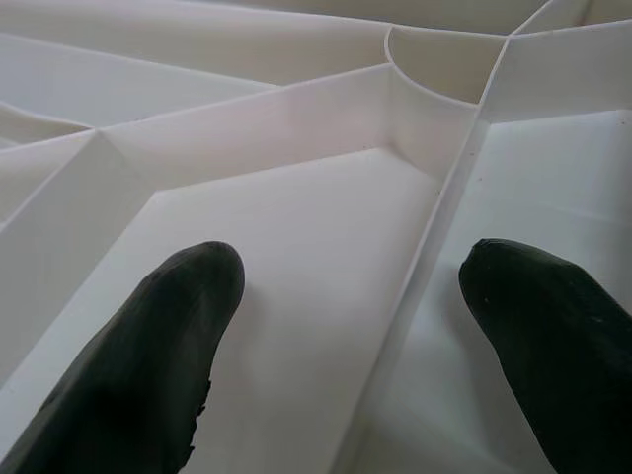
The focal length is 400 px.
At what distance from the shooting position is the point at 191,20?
0.18 meters

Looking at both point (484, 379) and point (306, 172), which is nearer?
point (484, 379)

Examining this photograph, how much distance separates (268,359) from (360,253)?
42mm

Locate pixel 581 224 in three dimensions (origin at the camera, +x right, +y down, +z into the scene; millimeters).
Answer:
(72, -3, 111)

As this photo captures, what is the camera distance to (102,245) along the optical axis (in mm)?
149

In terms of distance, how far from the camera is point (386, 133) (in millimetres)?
147

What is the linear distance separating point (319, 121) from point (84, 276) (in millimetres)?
102

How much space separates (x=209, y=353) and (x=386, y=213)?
74 mm

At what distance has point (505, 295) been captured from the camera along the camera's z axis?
0.276 feet

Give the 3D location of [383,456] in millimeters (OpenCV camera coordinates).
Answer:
(13, 48, 86)

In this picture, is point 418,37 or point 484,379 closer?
point 484,379

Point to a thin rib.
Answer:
(425,257)

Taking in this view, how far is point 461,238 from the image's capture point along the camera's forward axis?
11.5 centimetres

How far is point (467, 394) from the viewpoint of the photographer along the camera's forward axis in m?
0.09

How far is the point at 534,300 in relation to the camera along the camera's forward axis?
7.3cm

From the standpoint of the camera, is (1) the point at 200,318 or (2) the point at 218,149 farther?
(2) the point at 218,149

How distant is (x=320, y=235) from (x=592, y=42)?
10.2 centimetres

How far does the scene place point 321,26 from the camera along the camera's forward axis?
159mm
